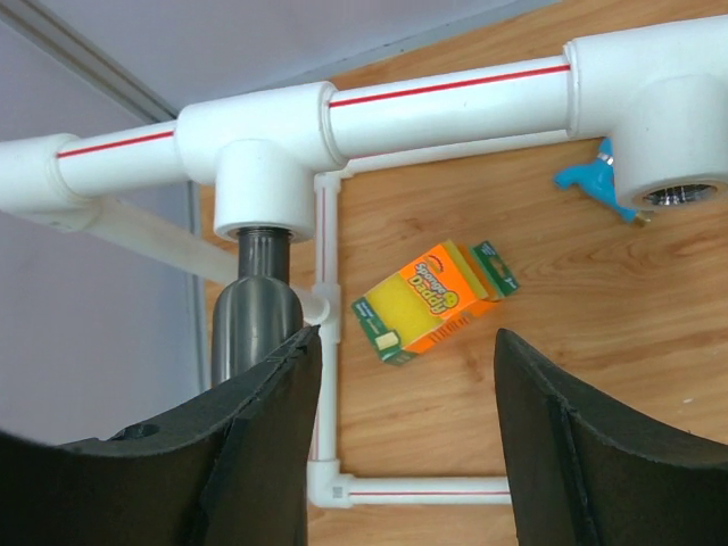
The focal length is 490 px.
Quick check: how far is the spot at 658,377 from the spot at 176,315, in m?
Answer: 0.592 m
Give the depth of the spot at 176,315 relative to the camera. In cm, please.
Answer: 69.0 cm
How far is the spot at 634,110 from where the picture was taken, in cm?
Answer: 14.7 cm
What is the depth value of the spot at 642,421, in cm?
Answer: 7.8 cm
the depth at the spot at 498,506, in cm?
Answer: 48.1 cm
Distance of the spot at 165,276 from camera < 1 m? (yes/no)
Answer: yes
